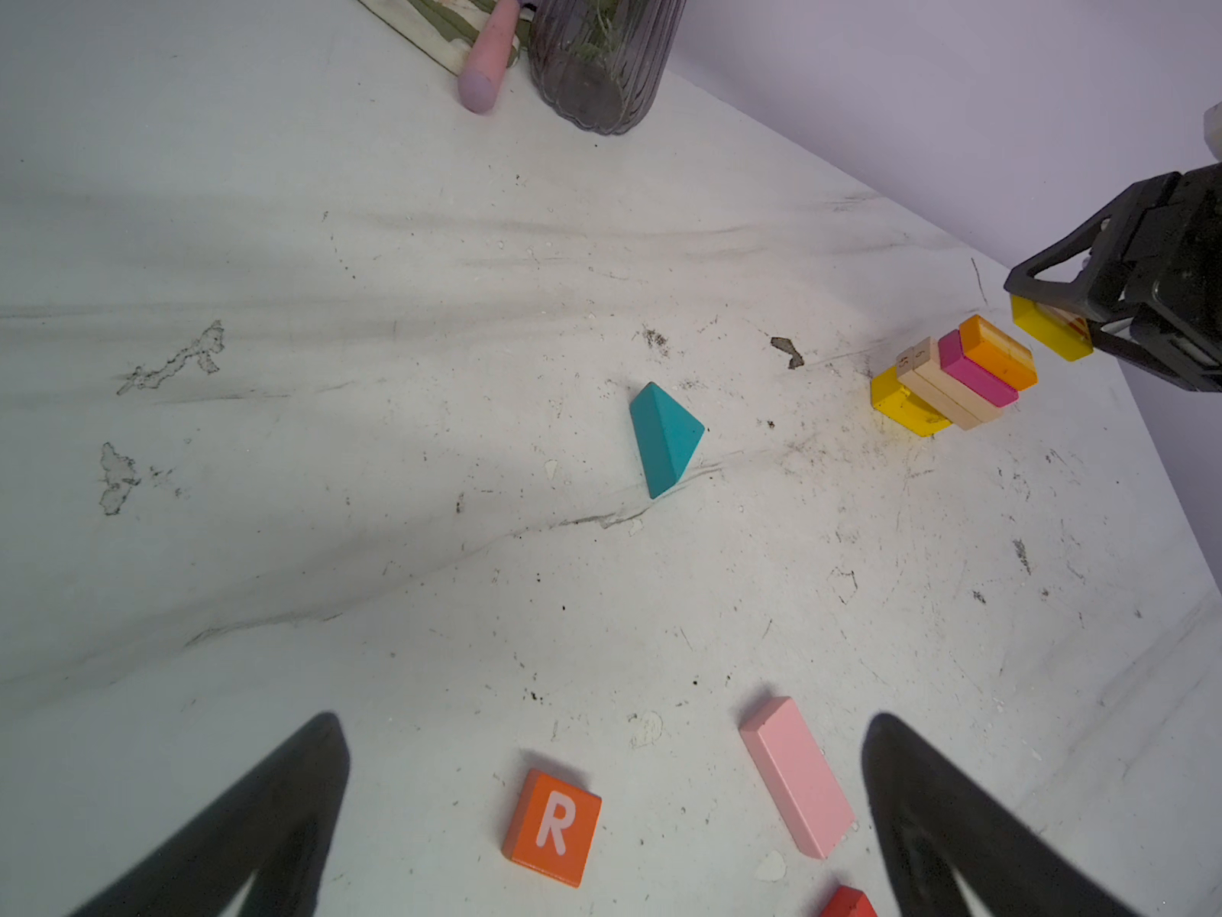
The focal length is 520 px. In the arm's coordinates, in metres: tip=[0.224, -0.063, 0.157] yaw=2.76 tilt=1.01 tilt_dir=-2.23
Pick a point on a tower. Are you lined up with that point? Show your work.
Tower: at (950, 380)
Where the gripper would land if lowered vertically: (466, 748)
Gap right in the picture: about 0.313 m
Gap up in the picture: about 0.217 m
Picture right, in the arm's axes = (cos(yaw), sin(yaw)) = (cos(2.76), sin(2.76)) = (-0.928, 0.372)
Picture up, in the arm's axes = (-sin(yaw), cos(yaw)) = (-0.372, -0.928)
Move = gap right * picture right + gap up * picture up = 0.313 * (-0.928, 0.372) + 0.217 * (-0.372, -0.928) = (-0.371, -0.085) m
New position = tip + move = (0.224, -0.063) + (-0.371, -0.085) = (-0.147, -0.148) m
Length of the move = sqrt((-0.371)^2 + (-0.085)^2) = 0.381 m
Lined up (within 0.02 m)? 0.381 >= 0.02, so no
